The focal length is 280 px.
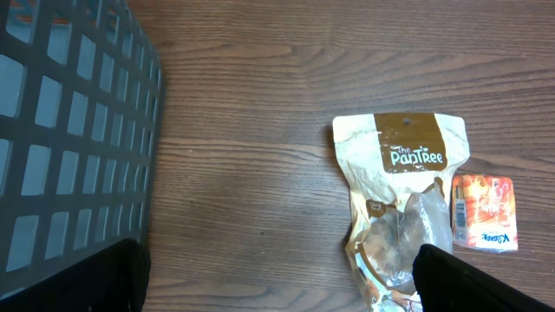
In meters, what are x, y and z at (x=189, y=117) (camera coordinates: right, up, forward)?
(-0.108, 0.048, 0.339)

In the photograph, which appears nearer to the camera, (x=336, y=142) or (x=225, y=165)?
(x=336, y=142)

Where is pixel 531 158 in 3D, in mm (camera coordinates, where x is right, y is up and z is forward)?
(293, -1, 323)

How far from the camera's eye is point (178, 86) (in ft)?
1.13

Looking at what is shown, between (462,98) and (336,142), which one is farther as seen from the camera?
(462,98)

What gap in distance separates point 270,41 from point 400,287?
0.31 metres

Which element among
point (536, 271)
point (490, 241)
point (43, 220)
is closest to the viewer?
point (43, 220)

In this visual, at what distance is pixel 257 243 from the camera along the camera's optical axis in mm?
319

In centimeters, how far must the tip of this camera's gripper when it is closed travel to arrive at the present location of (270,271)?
24.0

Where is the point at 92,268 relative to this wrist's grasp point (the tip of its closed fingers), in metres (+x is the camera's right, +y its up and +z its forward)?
(-0.047, 0.005, -0.023)

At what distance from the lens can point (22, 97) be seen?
0.13 meters

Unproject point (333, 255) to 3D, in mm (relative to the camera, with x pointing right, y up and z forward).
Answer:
(61, -110, 316)

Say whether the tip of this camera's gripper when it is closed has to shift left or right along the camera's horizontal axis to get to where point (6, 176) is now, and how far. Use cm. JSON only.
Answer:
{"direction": "left", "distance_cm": 12.4}

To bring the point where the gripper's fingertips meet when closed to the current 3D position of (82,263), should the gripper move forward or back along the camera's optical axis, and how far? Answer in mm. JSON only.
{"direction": "back", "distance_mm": 22}

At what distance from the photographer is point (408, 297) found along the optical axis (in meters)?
0.27

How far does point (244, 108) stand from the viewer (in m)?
0.34

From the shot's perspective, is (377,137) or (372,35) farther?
(372,35)

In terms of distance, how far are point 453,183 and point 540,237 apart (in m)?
0.12

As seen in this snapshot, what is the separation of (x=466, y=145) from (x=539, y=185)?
114 mm

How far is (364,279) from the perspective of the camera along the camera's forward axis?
0.27m

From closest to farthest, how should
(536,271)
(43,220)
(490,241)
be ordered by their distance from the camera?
(43,220), (490,241), (536,271)

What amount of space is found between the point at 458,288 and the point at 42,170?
192 millimetres

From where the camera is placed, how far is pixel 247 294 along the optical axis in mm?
313

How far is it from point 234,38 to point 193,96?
8.9cm

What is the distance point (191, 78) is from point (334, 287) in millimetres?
297

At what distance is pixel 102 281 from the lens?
76 mm

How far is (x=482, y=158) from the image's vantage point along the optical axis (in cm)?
32.4
